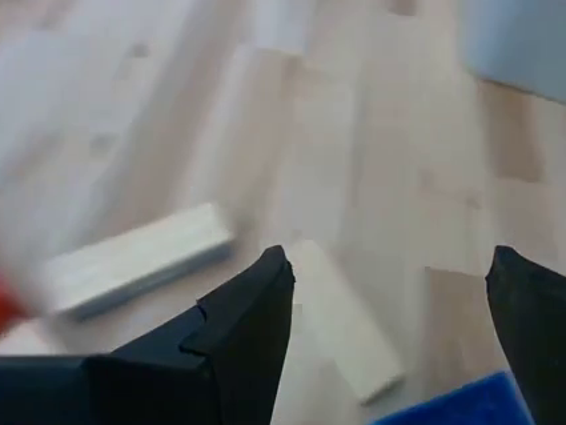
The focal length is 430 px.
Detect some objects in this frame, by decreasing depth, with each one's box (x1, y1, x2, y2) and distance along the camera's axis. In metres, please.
- wooden block: [288, 241, 404, 404], 0.192 m
- wooden block: [37, 204, 233, 318], 0.177 m

